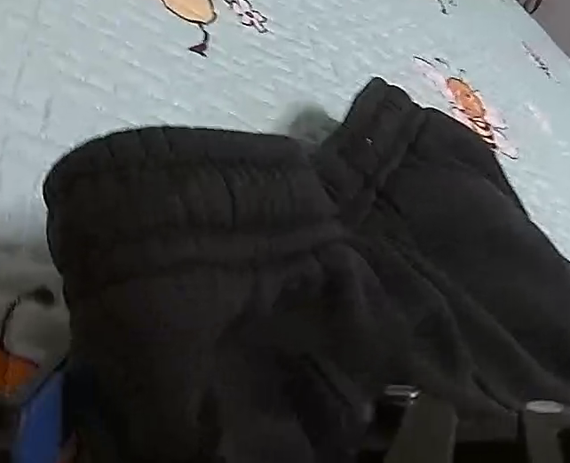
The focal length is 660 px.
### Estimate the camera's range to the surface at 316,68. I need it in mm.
442 mm

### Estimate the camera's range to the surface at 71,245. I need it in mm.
140 mm

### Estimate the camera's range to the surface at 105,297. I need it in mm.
137 mm

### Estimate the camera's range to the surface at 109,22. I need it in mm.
313 mm

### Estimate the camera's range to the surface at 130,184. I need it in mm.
144 mm

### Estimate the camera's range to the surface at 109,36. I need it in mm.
305 mm

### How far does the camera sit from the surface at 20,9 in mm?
273 mm

